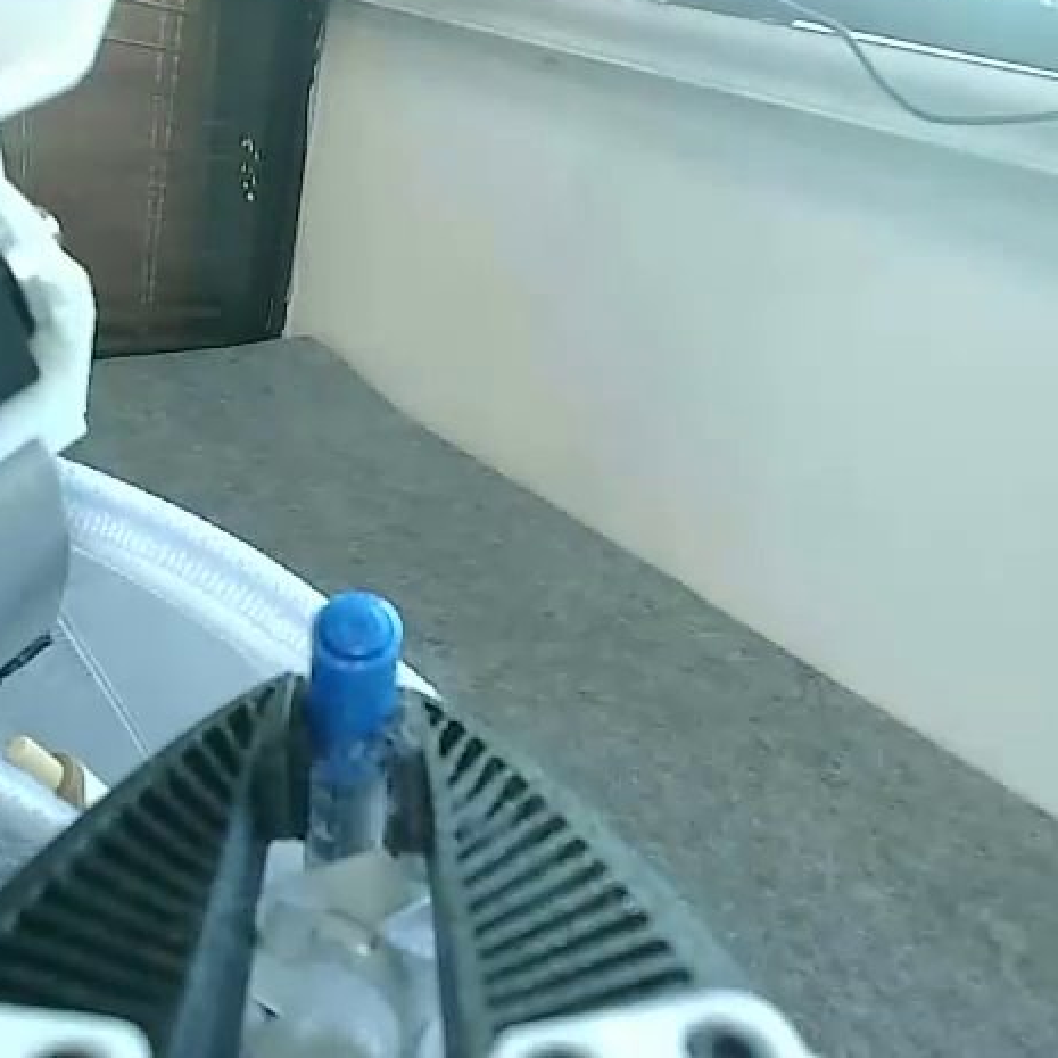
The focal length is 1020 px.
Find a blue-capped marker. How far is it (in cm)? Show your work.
Position in the image: (356, 626)
Opposite edges: (349, 855), (357, 593)
Apparent size = sqrt((357 - 349)^2 + (855 - 593)^2) = 262 px
Actual size ≈ 3.1 cm
Distance = focal length * actual size / apparent size = 1020 * 3.1 / 262 = 12.1 cm
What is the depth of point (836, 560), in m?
0.477
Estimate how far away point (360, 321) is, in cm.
71.0
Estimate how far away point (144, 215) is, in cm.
70.1
